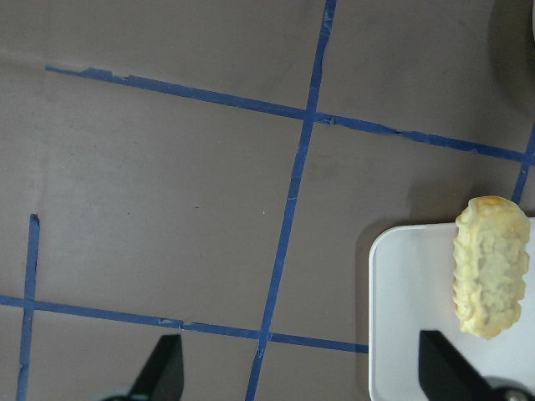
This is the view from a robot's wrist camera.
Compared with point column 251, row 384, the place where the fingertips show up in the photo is higher.
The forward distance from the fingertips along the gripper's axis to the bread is 207 millimeters.
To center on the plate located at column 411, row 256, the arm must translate right.
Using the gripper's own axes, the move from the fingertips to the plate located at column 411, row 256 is 138 millimeters to the right, 30 millimeters down and 250 millimeters forward.
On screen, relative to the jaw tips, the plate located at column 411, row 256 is higher.
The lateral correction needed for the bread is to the right.
